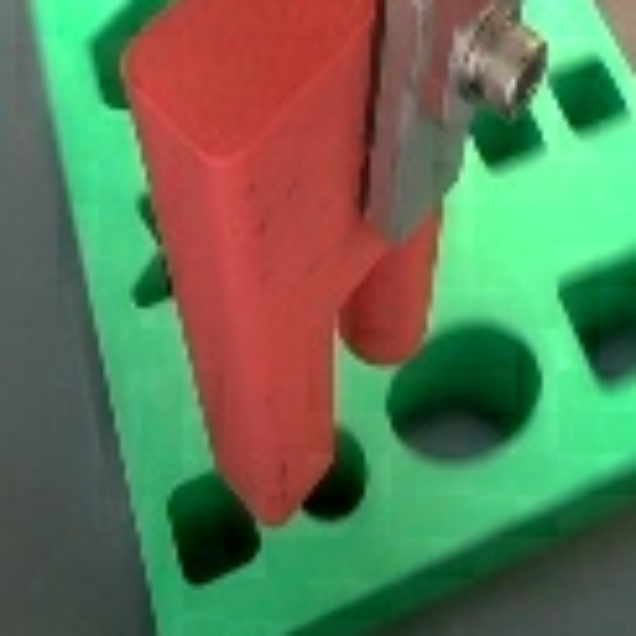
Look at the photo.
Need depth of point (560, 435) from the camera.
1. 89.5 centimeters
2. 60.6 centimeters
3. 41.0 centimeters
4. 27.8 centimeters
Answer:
4
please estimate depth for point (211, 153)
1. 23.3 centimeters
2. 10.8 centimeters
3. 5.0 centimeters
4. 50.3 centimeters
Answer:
2
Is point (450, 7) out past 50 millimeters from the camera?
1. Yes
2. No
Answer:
1
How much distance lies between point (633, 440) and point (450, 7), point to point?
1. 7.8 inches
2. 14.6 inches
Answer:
1
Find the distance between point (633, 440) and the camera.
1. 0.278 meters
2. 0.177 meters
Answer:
1
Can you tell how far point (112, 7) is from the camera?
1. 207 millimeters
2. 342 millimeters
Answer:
2
